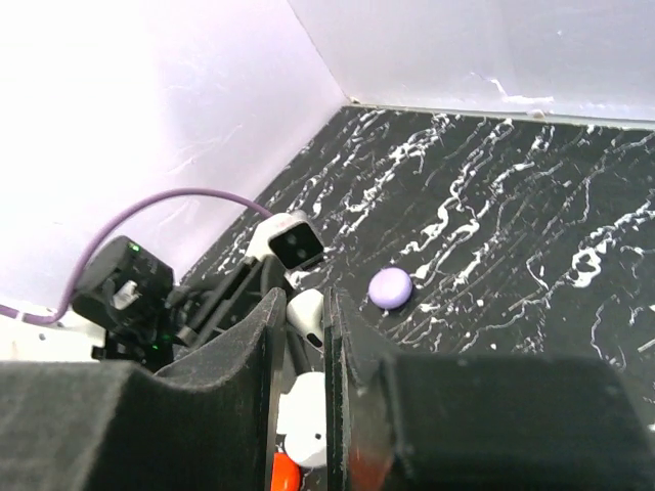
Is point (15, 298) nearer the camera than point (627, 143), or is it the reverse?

point (627, 143)

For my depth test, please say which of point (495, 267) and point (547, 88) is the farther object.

point (547, 88)

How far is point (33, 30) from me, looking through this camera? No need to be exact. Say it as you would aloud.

fifty-five centimetres

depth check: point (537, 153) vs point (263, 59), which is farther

point (263, 59)

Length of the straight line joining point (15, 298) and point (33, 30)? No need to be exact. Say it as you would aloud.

forty centimetres

